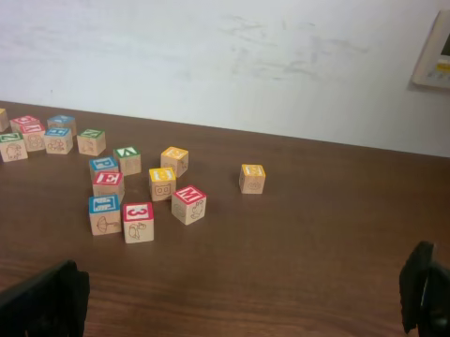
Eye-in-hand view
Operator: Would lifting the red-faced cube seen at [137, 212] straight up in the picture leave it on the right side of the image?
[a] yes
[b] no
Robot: b
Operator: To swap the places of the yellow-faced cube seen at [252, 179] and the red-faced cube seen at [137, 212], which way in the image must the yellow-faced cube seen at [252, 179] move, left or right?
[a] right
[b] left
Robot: b
